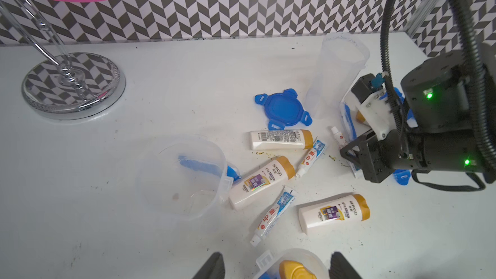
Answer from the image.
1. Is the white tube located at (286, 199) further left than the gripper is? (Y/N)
N
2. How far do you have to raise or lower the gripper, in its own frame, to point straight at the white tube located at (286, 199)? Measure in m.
0.120 meters down
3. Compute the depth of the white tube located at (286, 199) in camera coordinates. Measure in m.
0.313 meters
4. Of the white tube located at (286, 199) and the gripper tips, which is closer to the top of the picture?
the white tube located at (286, 199)
